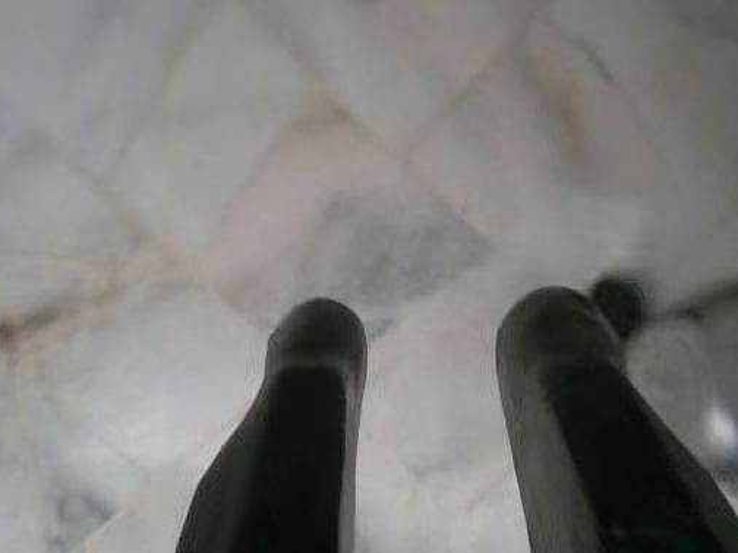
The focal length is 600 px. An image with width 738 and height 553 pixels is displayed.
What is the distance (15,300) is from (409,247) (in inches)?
17.43

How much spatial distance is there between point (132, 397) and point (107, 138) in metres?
0.28

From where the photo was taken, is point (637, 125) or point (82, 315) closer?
point (637, 125)

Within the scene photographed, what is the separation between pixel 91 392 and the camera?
66.0 centimetres

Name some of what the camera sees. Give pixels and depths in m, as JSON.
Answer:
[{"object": "marble floor", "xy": [138, 129], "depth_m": 0.638}]

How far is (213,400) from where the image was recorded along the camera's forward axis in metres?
0.64

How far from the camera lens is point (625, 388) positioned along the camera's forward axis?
2.93 inches

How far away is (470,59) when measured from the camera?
1.880 feet

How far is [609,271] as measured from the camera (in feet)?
1.84

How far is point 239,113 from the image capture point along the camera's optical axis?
0.61 metres

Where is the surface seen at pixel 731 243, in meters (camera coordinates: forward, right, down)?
(0.543, 0.336, -0.031)

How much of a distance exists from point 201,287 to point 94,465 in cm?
23.9

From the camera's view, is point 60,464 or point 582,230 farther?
point 60,464

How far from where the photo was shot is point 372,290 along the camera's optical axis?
60.1 cm

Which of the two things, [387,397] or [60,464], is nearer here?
[387,397]

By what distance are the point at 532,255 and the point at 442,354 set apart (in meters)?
0.13

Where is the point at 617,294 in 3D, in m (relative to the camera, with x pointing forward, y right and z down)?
(0.562, 0.237, 0.017)

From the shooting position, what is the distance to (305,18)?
59.7 cm
